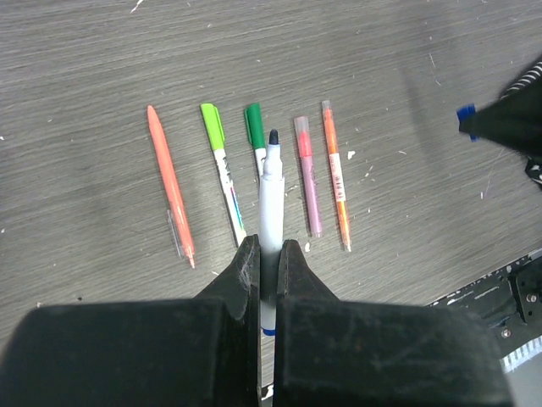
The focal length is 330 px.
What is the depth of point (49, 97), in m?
0.27
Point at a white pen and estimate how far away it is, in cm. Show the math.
Pixel: (272, 181)
Endpoints: (269, 335), (273, 130)
Apparent span = sqrt((273 - 269)^2 + (335 - 130)^2) = 205 px
Actual span ≈ 7.8 cm
Distance from the camera = focal length * actual span / apparent span = 330 * 7.8 / 205 = 12.6 cm
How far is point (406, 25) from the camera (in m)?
0.36
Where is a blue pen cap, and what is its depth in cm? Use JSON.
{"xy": [467, 110], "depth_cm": 30.5}
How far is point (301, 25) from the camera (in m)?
0.33
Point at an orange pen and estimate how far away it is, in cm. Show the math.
Pixel: (157, 131)
Endpoints: (149, 105), (188, 260)
Apparent span = sqrt((188 - 149)^2 + (260 - 105)^2) = 160 px
Actual span ≈ 13.9 cm
Distance from the camera = focal length * actual span / apparent span = 330 * 13.9 / 160 = 28.7 cm
